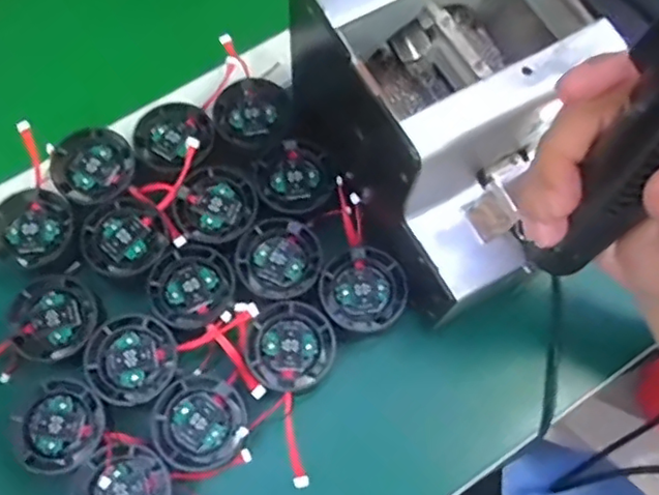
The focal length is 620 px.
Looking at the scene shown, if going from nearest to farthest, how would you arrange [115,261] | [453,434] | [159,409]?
[159,409], [115,261], [453,434]

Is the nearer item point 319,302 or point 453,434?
point 319,302

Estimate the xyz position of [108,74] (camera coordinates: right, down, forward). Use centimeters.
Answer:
(-65.2, -50.5, 182.1)

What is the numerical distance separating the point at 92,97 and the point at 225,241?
160.8 centimetres

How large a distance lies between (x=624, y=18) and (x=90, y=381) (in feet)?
1.29

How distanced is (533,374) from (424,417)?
81mm

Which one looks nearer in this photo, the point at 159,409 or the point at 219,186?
the point at 159,409

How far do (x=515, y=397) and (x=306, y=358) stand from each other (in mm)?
164

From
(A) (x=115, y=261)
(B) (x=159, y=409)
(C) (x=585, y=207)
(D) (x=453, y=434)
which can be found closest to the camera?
(C) (x=585, y=207)

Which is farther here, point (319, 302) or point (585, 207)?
point (319, 302)

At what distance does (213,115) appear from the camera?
1.367ft

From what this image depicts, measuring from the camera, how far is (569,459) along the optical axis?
1.644ft

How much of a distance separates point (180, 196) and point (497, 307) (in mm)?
220

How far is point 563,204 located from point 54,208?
0.986 feet

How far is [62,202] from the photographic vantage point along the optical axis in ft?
1.28

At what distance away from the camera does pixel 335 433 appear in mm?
424

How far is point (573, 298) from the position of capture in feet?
1.35

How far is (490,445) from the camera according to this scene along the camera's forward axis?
0.44 meters

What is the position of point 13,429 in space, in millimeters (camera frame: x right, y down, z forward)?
(-178, 103, 338)

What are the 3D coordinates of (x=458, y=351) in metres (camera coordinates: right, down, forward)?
(0.089, 0.073, 0.427)

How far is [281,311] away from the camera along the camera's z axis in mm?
369

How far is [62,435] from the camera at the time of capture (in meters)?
0.34

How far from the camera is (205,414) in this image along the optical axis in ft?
1.14
